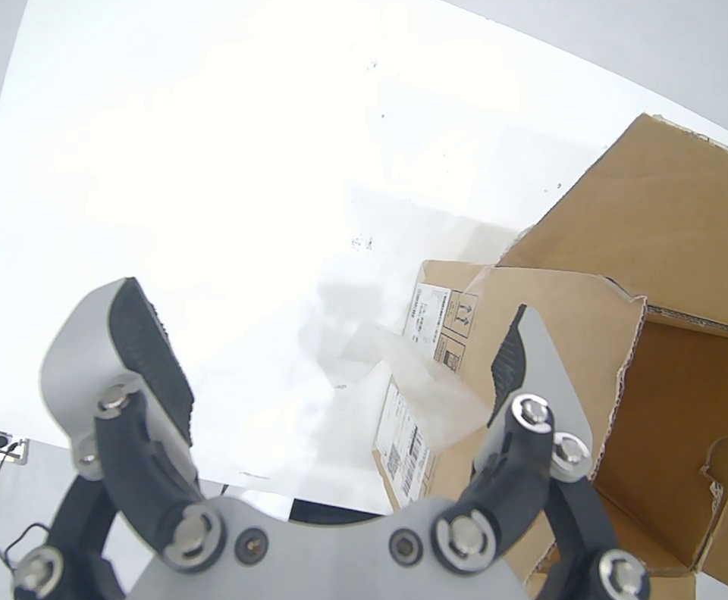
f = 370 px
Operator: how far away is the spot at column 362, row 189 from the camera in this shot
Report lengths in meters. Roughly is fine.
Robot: 0.40 m
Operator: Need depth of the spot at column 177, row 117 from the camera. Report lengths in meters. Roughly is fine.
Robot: 0.35 m
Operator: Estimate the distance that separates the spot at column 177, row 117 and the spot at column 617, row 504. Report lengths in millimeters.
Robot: 666 mm
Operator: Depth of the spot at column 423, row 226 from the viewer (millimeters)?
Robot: 415 mm
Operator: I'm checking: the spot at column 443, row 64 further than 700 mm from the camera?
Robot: No
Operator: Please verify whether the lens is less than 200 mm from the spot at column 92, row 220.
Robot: No
